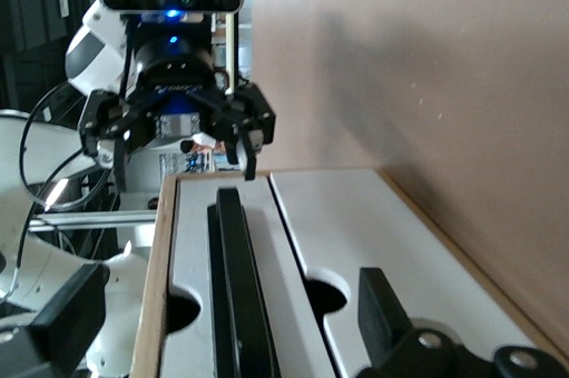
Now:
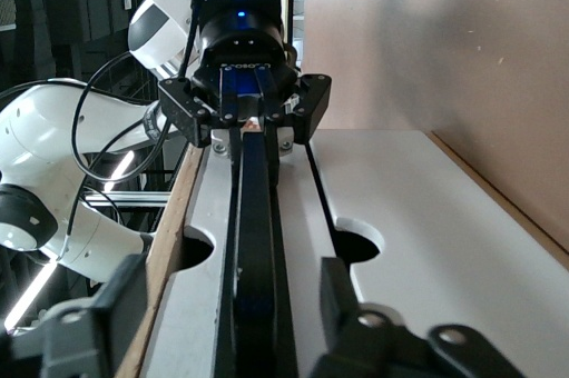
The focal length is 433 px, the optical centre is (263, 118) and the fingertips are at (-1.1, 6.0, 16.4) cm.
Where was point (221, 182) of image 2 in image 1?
[198, 236]
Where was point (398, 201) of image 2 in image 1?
[358, 247]
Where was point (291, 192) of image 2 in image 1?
[263, 243]
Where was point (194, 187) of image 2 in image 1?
[172, 242]
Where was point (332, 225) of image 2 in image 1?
[303, 275]
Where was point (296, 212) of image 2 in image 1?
[271, 265]
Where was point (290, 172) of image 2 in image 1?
[260, 221]
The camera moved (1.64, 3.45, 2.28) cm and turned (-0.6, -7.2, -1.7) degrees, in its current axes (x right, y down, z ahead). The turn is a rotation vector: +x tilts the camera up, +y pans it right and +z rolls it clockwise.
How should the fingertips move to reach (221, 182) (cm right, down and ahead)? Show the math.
Same point in image 1: (198, 236)
Lens distortion: small
Without the rotation = (198, 236) rotated by (0.6, 7.2, 1.7) degrees = (250, 229)
Disparity in y = 229 - 182 = 47 px
Pixels from centre = 229 - 118 = 111 px
Depth = (focal length · move down - pixels from centre · move ahead) / disparity = (433 · 3.45 - 111 · 2.28) / 47 = (1493.85 - 253.08) / 47 = 1240.77 / 47 = 26.4 cm
Right of the camera = (x - centre x) · depth / focal length = (221 - 263) · 26.4 / 433 = -2.6 cm
Down from the camera = (y - centre y) · depth / focal length = (182 - 118) · 26.4 / 433 = 3.9 cm
Offset = (right, down, depth) - fingertips = (-2.6, 3.9, 26.4) - (-1.1, 6.0, 16.4) = (-1.5, -2.1, 10.0) cm
If I closed now, would that point be between the fingertips? no
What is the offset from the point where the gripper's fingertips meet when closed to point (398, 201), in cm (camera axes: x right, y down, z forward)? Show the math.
Same point in image 1: (358, 247)
Lens distortion: small
Without the rotation = (358, 247) rotated by (0.6, 7.2, 1.7) degrees = (413, 250)
Disparity in y = 250 - 201 = 49 px
Pixels from centre = 250 - 118 = 132 px
Depth = (focal length · move down - pixels from centre · move ahead) / disparity = (433 · 3.45 - 132 · 2.28) / 49 = (1493.85 - 300.96) / 49 = 1192.89 / 49 = 24.3 cm
Right of the camera = (x - centre x) · depth / focal length = (398 - 263) · 24.3 / 433 = 7.6 cm
Down from the camera = (y - centre y) · depth / focal length = (201 - 118) · 24.3 / 433 = 4.7 cm
Offset = (right, down, depth) - fingertips = (7.6, 4.7, 24.3) - (-1.1, 6.0, 16.4) = (8.7, -1.3, 7.9) cm
If I closed now, would that point be between the fingertips? no
